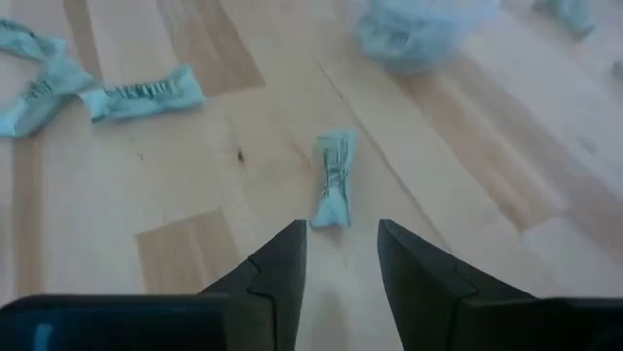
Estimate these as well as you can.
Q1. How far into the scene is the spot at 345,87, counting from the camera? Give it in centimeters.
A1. Somewhere near 21.3cm.

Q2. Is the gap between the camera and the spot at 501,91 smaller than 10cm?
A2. no

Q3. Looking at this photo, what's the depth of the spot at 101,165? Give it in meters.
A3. It's 0.155m away.

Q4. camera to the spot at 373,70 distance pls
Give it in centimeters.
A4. It's 22.7cm away.

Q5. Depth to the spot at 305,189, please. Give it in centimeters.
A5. 16.5cm or so.

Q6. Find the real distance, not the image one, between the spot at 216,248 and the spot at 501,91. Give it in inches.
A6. Straight line: 9.1in.

